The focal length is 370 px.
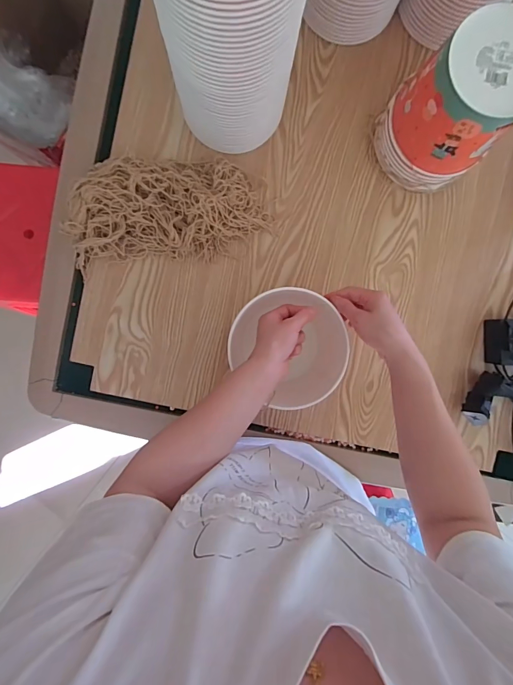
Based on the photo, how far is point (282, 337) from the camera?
45.7 centimetres

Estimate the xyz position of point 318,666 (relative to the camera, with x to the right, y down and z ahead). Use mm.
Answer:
(37, 194, 223)

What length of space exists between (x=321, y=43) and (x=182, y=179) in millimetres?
330

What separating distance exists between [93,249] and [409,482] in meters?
0.56

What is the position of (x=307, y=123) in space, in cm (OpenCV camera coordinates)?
(8.5, -36.3, 61.6)

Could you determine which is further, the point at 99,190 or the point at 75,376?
the point at 75,376

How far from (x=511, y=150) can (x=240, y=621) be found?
0.79m

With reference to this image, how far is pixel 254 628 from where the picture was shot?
23.0cm

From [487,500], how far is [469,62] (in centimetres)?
50.4

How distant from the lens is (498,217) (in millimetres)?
635

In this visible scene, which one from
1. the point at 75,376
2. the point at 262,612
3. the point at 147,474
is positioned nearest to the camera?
the point at 262,612

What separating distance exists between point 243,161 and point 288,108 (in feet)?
0.38

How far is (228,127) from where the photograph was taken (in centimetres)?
54.0

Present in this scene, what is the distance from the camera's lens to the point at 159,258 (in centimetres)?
61.2

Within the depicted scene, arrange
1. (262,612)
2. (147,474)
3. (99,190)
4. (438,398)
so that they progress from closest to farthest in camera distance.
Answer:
(262,612) < (147,474) < (438,398) < (99,190)

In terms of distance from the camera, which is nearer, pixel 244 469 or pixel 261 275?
pixel 244 469

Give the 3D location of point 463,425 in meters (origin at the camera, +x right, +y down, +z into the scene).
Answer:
(0.367, 0.148, 0.658)

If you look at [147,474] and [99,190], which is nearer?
[147,474]

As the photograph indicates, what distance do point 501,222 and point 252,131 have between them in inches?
17.64

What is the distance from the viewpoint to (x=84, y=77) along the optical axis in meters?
0.62

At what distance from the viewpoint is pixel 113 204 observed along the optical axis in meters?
0.56

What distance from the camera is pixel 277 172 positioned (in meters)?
0.62

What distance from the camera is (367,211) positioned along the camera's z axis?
628mm
